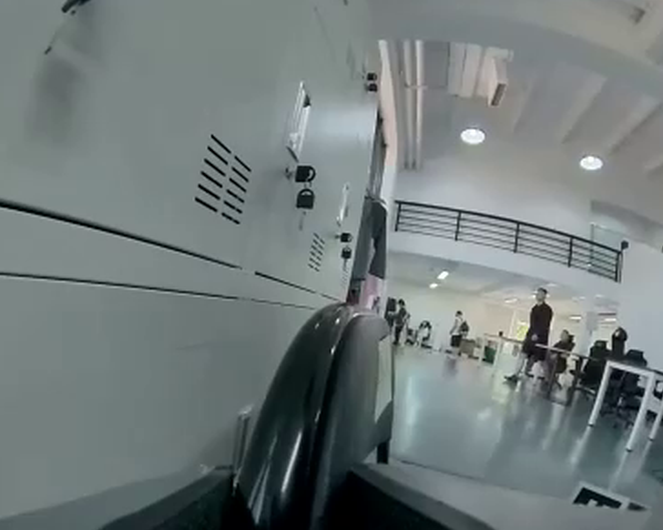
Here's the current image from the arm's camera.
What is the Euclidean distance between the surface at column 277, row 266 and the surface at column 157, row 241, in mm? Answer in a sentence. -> The surface at column 277, row 266 and the surface at column 157, row 241 sit about 194mm from each other.
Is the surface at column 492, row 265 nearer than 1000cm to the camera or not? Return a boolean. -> True
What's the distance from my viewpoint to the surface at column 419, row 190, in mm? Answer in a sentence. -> Along the camera's viewing axis, the surface at column 419, row 190 is 7719mm out.
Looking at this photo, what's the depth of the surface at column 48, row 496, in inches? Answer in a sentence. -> The depth of the surface at column 48, row 496 is 2.6in.
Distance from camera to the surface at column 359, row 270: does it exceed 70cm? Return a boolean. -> True
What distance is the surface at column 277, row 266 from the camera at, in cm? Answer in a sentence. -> Relative to the camera, the surface at column 277, row 266 sits at a depth of 35.0cm.
